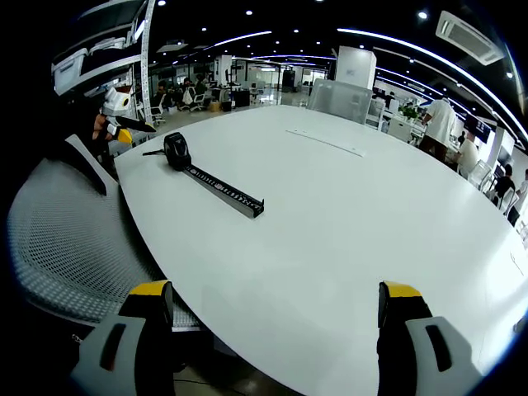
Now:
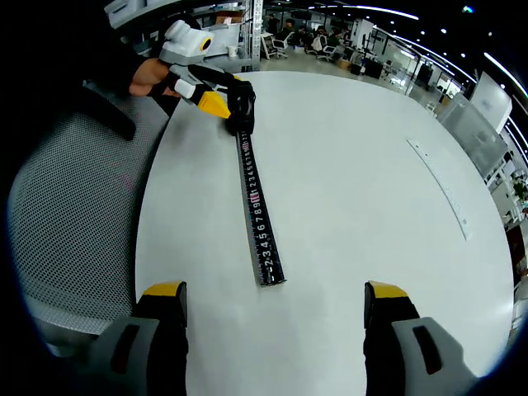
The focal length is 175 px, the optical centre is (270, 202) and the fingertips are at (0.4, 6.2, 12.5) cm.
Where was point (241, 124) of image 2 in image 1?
[182, 161]
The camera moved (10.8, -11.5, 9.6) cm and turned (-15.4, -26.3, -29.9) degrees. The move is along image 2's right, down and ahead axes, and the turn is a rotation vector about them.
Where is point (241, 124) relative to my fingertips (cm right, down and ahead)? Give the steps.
Same point in image 1: (182, 161)
Lens distortion: too large to triangulate
Depth ≈ 26.4 cm
Right of the camera ≈ -4.8 cm
Down from the camera ≈ -12.9 cm
Offset = (right, down, depth) - fingertips = (-4.8, -12.9, 26.4) - (0.4, 6.2, 12.5) = (-5.2, -19.1, 13.9) cm
Between the fingers? no
